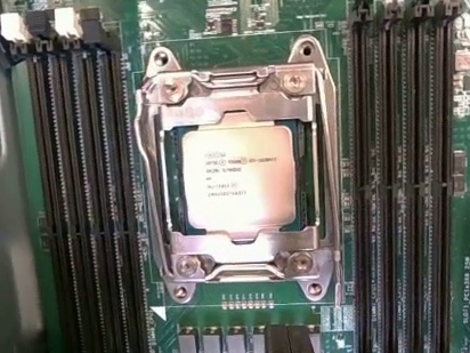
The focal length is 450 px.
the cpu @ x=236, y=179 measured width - 0.043 meters
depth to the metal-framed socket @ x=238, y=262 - 0.180 meters
